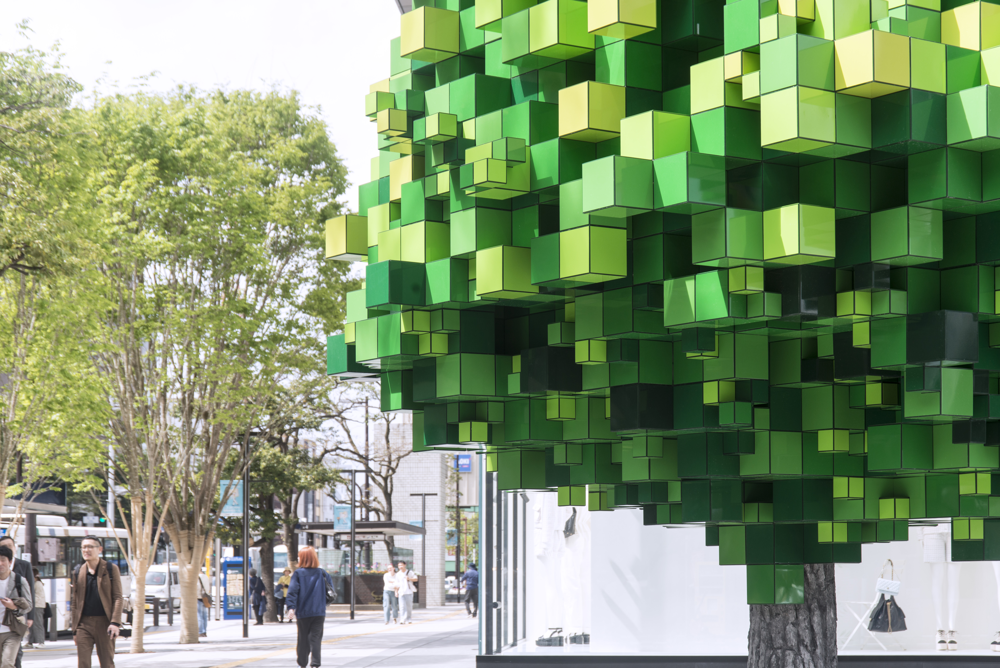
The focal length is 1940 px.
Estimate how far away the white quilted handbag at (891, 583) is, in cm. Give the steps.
Opposite edges: (888, 558), (888, 594)
True span ≈ 32.6 cm
Span in pixels = 594 - 558 = 36 px
Depth = focal length · true span / span in pixels = 1940 · 32.6 / 36 = 1756.8 cm
